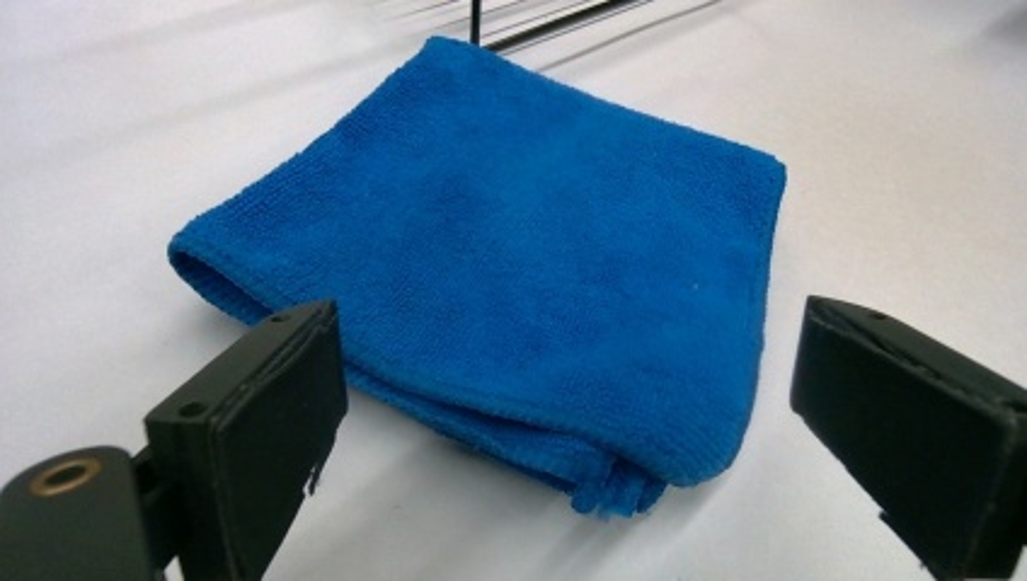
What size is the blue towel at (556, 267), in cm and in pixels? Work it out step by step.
Physical span ≈ 15.8 cm
Edges: (322, 136), (757, 379)
Span in the image = √((757 - 322)² + (379 - 136)²) = 498 px
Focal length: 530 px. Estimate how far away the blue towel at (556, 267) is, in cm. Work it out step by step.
Distance = focal length · physical span / span in the image = 530 · 15.8 / 498 = 16.8 cm
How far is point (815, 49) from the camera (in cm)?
29.8
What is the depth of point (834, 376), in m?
0.083
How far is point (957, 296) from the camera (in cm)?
19.6
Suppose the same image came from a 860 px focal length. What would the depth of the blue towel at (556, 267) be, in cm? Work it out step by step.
Distance = focal length · physical span / span in the image = 860 · 15.8 / 498 = 27.3 cm
